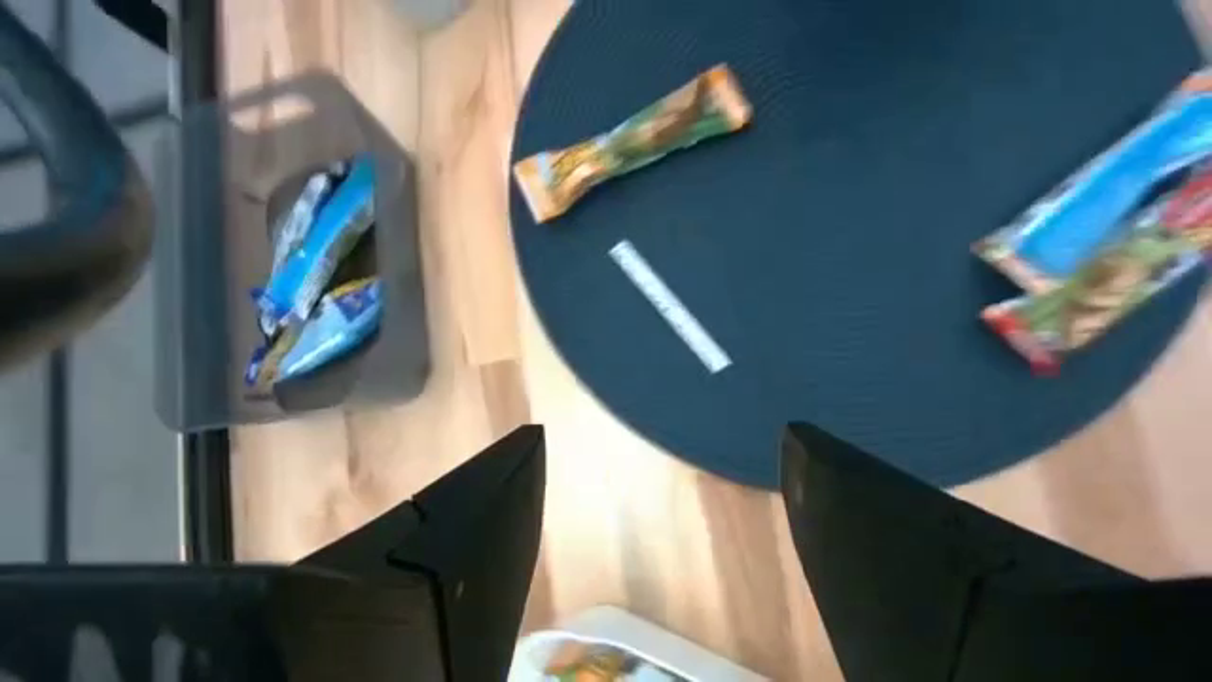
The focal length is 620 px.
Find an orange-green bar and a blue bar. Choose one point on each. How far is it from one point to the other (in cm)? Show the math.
Orange-green bar: at (635, 141), depth ≈ 36.3 cm
Blue bar: at (1118, 190), depth ≈ 29.4 cm
Offset in the image plane ≈ 23.6 cm
Depth offset = 36.3 - 29.4 = 6.9 cm
Distance = √(offset in the image plane² + depth offset²) = √(23.6² + 6.9²) = 24.6 cm
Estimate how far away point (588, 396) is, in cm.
36.4
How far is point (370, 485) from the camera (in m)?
0.391
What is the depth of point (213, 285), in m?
0.406
